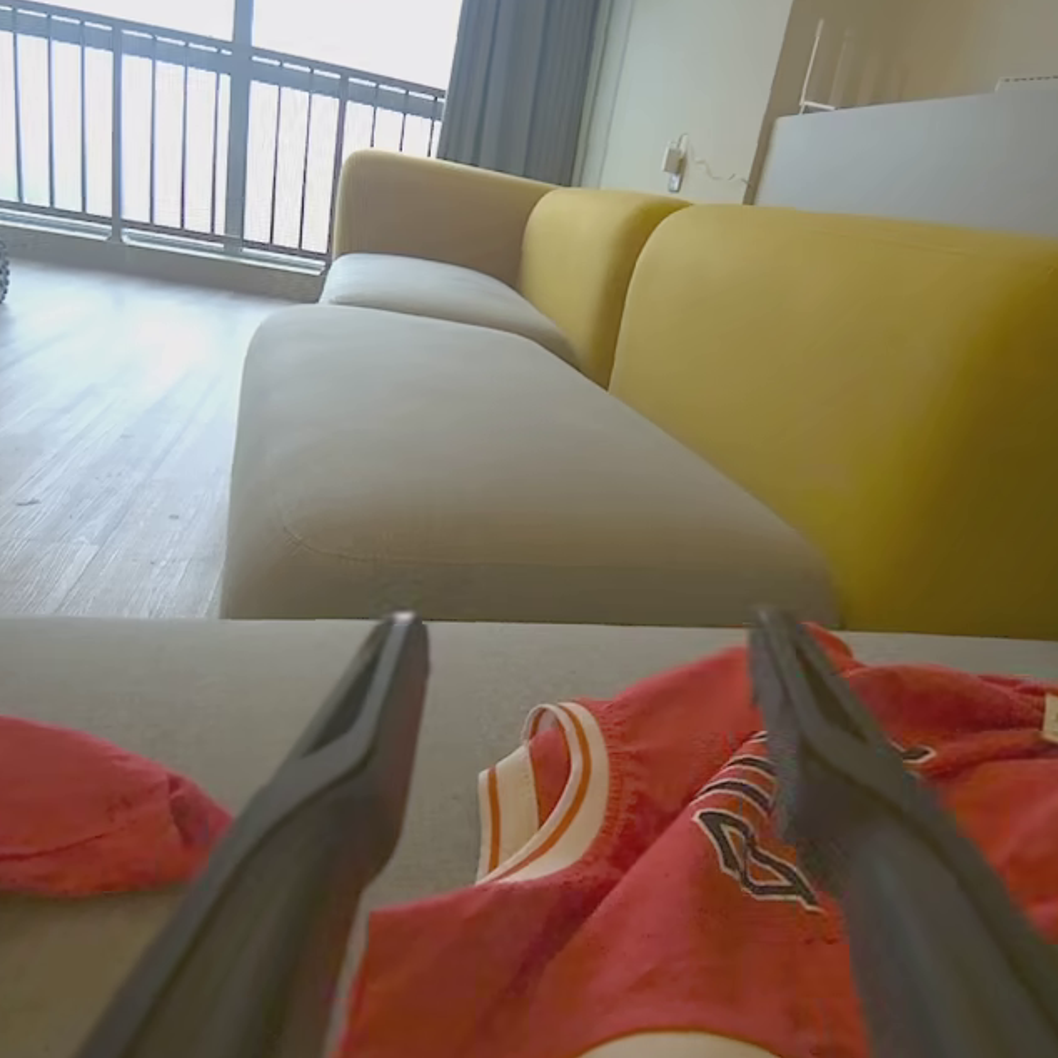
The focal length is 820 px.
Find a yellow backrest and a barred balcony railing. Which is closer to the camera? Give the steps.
Yellow backrest: pixel (957, 386), depth ≈ 73.8 cm
Barred balcony railing: pixel (141, 127), depth ≈ 292.8 cm
Depths: 73.8 < 292.8
Answer: yellow backrest
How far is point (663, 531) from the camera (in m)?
0.769
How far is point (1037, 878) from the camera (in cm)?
31.5
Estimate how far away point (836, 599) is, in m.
0.831
